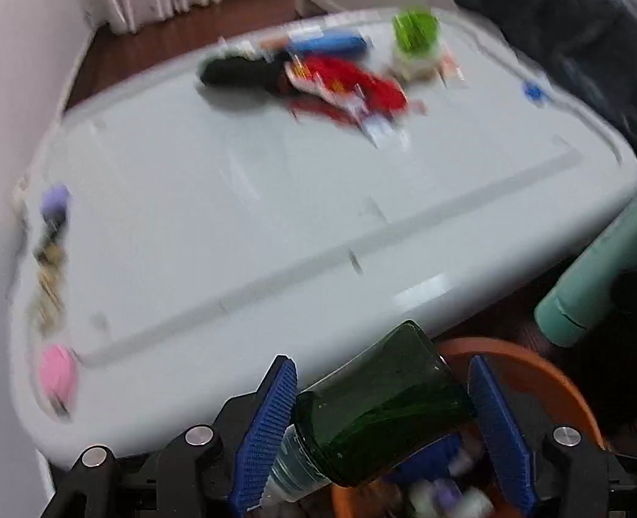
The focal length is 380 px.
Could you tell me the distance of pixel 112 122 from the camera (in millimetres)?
385

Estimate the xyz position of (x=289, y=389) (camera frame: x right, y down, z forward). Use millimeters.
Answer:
(-10, 39, 107)

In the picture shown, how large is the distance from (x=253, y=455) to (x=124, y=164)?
350mm

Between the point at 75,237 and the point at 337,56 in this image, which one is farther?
the point at 337,56

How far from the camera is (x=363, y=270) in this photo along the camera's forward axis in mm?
253

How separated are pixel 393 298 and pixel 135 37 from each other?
1.920m

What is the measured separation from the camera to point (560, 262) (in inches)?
10.52

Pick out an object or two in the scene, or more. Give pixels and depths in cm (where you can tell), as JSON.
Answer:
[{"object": "black sock", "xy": [241, 72], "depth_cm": 34.3}, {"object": "dark green glass bottle", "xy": [382, 407]}, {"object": "dark-covered bed", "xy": [596, 15], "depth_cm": 28.6}, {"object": "white table", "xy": [259, 217], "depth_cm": 28.5}]

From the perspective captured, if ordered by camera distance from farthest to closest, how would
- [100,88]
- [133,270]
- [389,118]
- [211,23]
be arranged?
[211,23]
[100,88]
[389,118]
[133,270]

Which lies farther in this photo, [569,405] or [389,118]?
[389,118]

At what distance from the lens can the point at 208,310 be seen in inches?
9.65

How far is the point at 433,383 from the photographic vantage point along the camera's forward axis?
3.70 inches

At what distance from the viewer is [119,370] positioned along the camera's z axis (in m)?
0.224

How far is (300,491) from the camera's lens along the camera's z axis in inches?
4.28

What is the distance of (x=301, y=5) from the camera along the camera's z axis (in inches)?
50.44

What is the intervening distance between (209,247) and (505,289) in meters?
0.215

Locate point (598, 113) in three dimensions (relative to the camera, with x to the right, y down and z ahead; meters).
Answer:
(0.314, -0.176, 0.323)

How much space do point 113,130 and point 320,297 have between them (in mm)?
328
